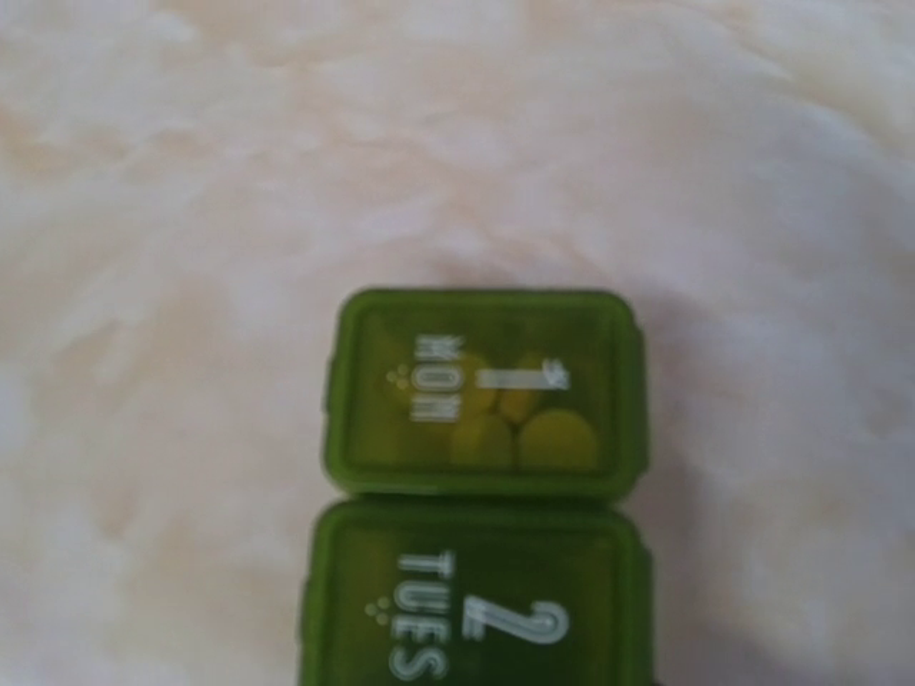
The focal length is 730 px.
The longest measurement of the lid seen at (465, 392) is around 1.6 inches.
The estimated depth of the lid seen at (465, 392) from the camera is 3.7 inches.
